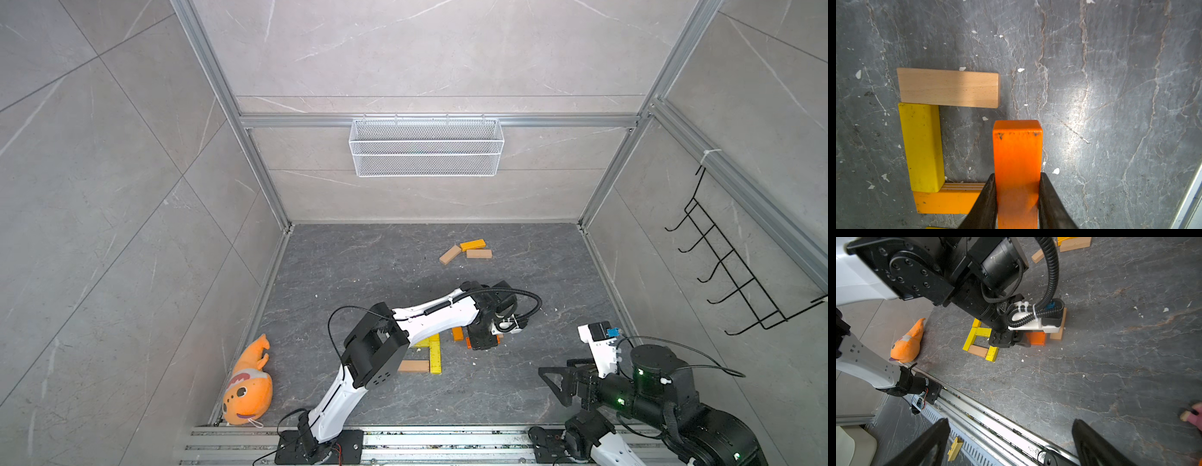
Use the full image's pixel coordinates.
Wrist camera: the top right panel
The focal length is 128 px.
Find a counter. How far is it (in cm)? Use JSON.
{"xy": [1113, 99], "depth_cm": 12.5}
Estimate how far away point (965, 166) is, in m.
0.145
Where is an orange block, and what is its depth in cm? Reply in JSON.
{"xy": [1017, 148], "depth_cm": 7.3}
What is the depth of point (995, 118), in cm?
13.2
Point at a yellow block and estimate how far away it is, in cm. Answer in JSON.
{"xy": [921, 146], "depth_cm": 12.4}
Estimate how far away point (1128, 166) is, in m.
0.141
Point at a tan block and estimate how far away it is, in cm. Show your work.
Pixel: (949, 87)
Edge pixels: (899, 85), (1000, 90)
Size in pixels = sqrt((1000 - 899)^2 + (90 - 85)^2) = 101 px
Physical size ≈ 8.9 cm
Depth = focal length * physical size / size in pixels = 128 * 8.9 / 101 = 11.3 cm
